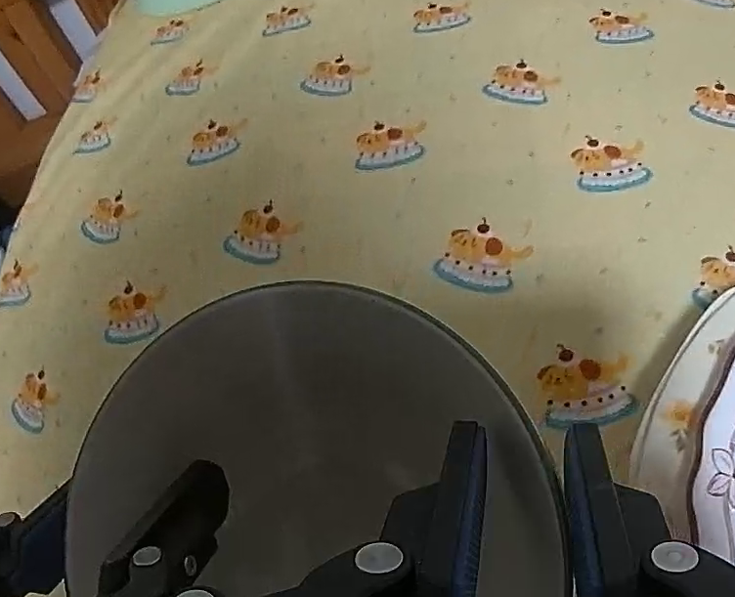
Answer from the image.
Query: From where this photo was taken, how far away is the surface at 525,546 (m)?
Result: That's 0.11 meters.
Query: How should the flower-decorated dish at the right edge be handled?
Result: Gently, by its rim, without knocking it.
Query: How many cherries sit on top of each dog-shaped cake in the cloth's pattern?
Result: There is one cherry on each.
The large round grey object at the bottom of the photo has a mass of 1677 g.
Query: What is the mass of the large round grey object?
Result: 1677 g
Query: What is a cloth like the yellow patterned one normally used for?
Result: It is normally used to cover and protect a surface such as a table.
